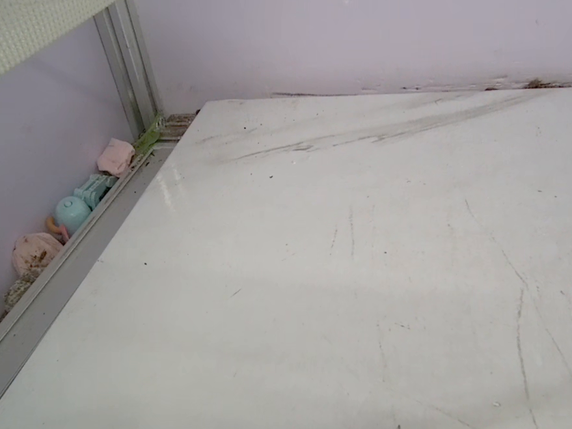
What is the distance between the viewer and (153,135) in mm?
491

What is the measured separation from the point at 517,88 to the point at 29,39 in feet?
1.257

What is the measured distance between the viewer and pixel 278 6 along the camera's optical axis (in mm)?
430

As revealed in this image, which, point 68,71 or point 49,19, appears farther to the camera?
point 68,71

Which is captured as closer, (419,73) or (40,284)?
(40,284)

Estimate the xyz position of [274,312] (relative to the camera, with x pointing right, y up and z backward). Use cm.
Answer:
(-0.7, -5.2, -23.8)

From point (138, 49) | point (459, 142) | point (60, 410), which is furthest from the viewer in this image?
point (138, 49)

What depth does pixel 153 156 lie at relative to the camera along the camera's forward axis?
45.6cm

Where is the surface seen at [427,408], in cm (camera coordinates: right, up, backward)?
(6.1, -7.9, -18.5)

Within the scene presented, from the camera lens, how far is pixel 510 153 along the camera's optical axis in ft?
1.101

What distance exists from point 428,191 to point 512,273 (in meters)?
0.086

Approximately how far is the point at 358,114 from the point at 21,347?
1.063 feet

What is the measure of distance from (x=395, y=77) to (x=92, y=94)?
0.992 ft

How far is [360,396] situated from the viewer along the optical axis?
0.628 feet

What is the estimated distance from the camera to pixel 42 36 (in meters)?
0.193

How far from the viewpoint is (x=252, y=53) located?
45.9 centimetres

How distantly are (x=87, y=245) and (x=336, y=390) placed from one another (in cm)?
23.8

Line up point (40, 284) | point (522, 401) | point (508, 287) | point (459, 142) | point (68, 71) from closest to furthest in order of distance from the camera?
point (522, 401), point (508, 287), point (40, 284), point (459, 142), point (68, 71)

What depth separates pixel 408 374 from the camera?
0.651ft

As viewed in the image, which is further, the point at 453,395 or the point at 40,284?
the point at 40,284

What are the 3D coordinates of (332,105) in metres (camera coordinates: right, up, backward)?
(0.042, 0.094, -0.443)

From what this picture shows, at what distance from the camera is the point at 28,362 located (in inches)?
9.16

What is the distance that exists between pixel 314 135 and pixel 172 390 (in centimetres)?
25.5
